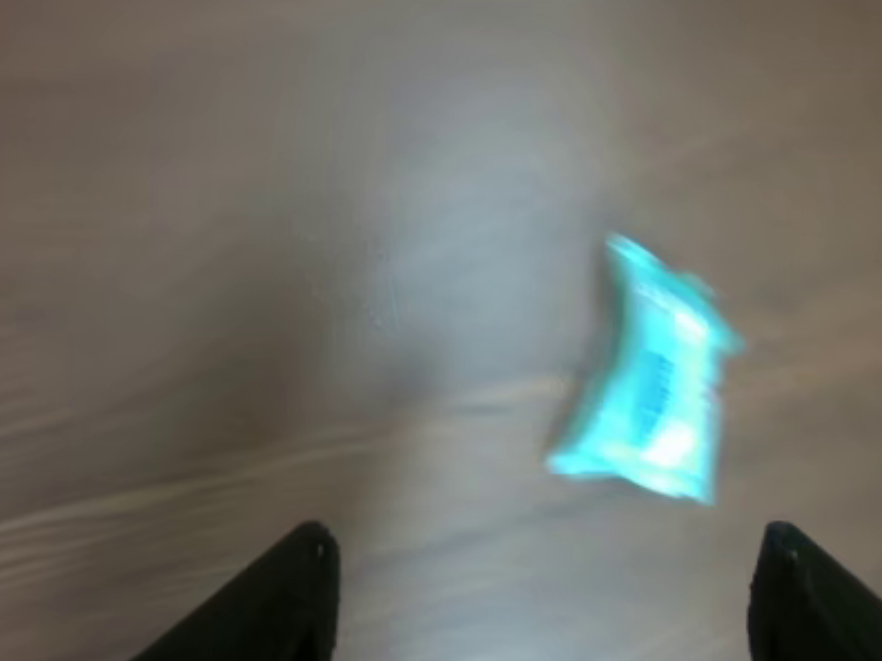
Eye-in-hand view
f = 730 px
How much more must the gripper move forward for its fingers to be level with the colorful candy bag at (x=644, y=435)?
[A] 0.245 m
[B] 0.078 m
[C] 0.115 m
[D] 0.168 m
A
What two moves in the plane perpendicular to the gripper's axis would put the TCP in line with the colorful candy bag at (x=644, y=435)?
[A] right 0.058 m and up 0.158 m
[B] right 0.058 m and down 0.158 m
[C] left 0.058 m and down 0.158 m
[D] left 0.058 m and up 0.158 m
B
